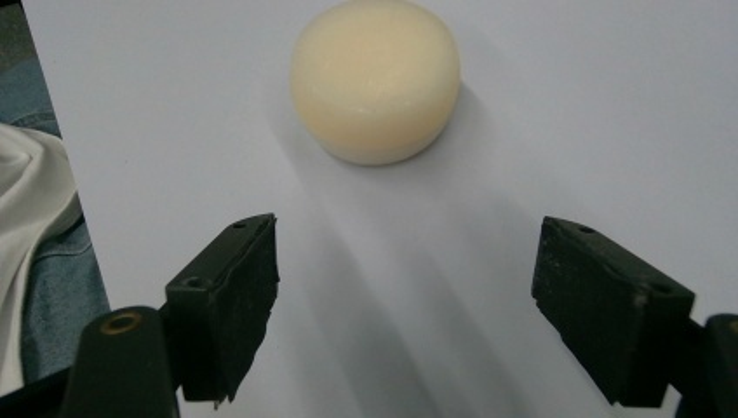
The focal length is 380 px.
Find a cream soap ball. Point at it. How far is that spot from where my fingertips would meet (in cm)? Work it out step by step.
Where the fingertips would meet: at (398, 237), depth ≈ 11.2 cm
Cream soap ball: at (375, 75), depth ≈ 13.2 cm
Forward = object depth - fingertip depth = 13.2 - 11.2 = 2.0 cm
Right of the fingertips ≈ -0.6 cm
Down from the fingertips ≈ -5.5 cm
Total distance = √(forward² + right² + down²) = √(2.0² + (-0.6)² + (-5.5)²) = 5.9 cm
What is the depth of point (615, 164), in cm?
15.3
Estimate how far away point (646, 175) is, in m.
0.15
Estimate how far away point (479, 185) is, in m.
0.15
